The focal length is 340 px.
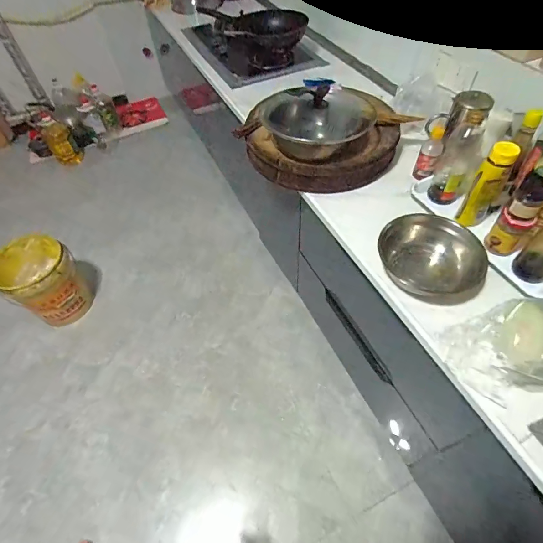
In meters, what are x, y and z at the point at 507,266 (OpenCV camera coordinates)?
(0.571, -0.012, 0.834)

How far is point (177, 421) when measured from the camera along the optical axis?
1433mm

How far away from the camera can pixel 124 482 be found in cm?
131.3

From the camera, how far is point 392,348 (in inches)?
58.01

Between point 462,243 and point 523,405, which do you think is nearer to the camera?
point 523,405

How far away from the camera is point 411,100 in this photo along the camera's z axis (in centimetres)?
118.6

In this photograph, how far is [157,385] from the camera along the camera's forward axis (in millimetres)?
1546

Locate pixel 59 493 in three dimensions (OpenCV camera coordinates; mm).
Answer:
(-801, 837, 1303)

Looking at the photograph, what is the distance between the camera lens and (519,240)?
2.720ft

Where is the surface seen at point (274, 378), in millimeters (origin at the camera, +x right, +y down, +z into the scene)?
(13, 464, 1492)

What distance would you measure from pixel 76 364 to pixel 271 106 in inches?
55.75

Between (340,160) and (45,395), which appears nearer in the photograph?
(340,160)

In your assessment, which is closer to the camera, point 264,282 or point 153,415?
point 153,415

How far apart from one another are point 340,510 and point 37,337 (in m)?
1.53

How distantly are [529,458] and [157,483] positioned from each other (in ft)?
3.93

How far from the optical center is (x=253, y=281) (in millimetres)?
1856

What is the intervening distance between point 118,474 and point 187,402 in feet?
1.15

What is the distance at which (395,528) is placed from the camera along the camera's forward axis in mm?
1184

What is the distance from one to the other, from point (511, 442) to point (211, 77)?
158.2 cm

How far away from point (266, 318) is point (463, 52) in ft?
4.13

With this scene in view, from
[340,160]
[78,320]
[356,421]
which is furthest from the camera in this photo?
[78,320]

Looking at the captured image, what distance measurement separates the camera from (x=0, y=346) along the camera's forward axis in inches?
66.27

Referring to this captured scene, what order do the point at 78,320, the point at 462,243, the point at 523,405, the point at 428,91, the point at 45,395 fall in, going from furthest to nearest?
1. the point at 78,320
2. the point at 45,395
3. the point at 428,91
4. the point at 462,243
5. the point at 523,405
